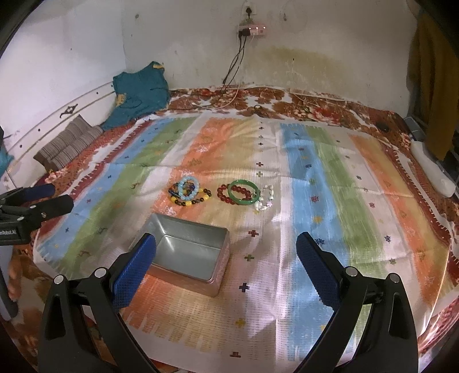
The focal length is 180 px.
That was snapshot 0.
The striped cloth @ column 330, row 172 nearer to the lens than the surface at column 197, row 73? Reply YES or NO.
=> YES
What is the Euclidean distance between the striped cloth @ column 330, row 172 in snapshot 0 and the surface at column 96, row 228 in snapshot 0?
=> Approximately 25.1 inches
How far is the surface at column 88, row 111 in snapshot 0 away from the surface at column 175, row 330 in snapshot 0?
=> Approximately 47.2 inches
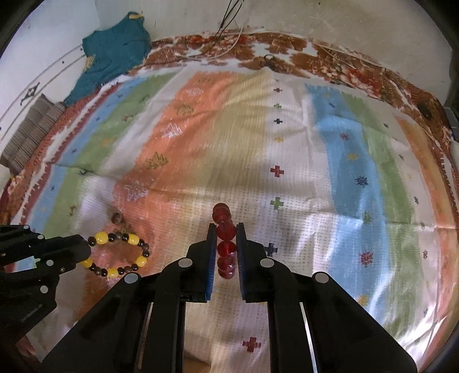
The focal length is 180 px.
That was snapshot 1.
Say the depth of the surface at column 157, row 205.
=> Approximately 8.6 inches
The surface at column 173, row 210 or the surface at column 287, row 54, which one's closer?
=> The surface at column 173, row 210
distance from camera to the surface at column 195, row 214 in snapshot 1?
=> Approximately 8.5 inches
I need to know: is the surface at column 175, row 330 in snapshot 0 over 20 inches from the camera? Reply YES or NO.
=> NO
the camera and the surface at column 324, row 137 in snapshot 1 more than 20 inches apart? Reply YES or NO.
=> NO
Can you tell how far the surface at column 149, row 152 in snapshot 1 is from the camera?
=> Approximately 10.9 inches
